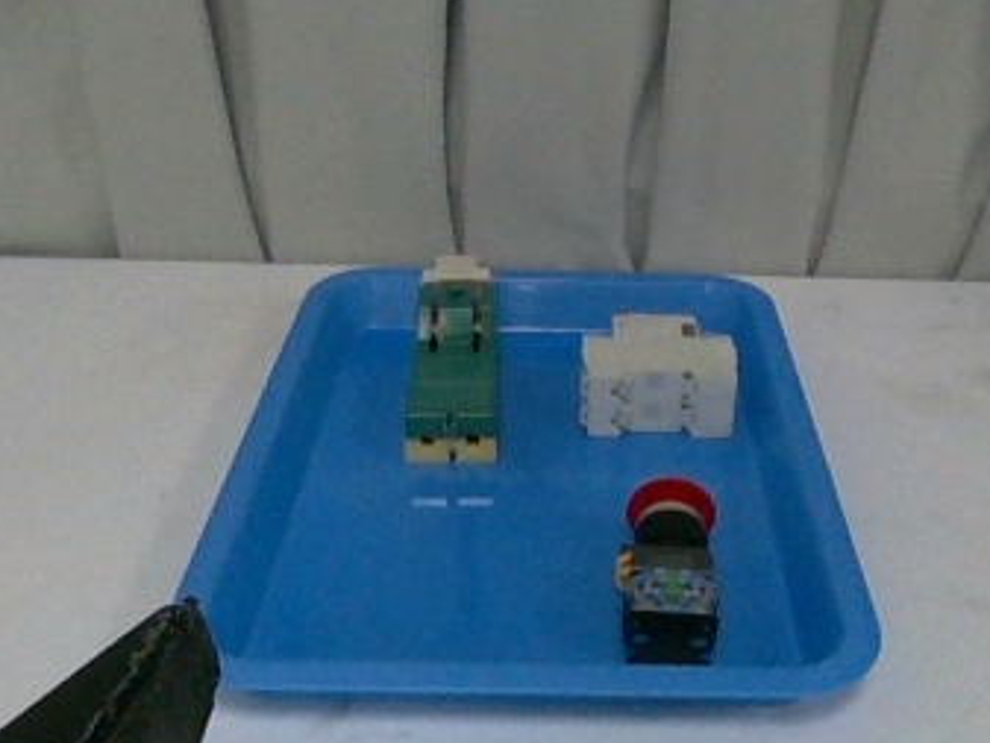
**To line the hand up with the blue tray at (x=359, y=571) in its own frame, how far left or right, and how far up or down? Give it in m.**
Left: 0.096 meters; down: 0.261 meters.

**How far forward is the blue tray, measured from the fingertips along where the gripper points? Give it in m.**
0.320 meters.

